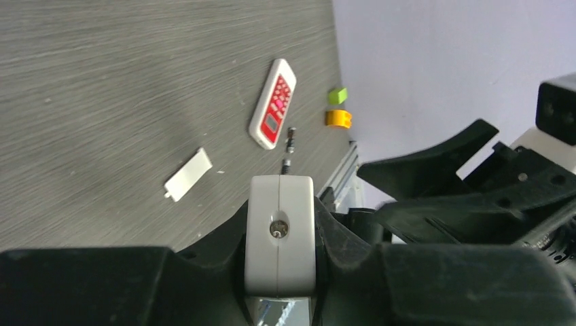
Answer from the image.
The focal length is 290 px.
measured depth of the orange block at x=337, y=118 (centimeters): 61.1
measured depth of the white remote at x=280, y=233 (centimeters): 8.2
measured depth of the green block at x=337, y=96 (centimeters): 62.1
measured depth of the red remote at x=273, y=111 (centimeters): 41.5
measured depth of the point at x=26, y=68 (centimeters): 19.0
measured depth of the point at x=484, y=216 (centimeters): 19.8
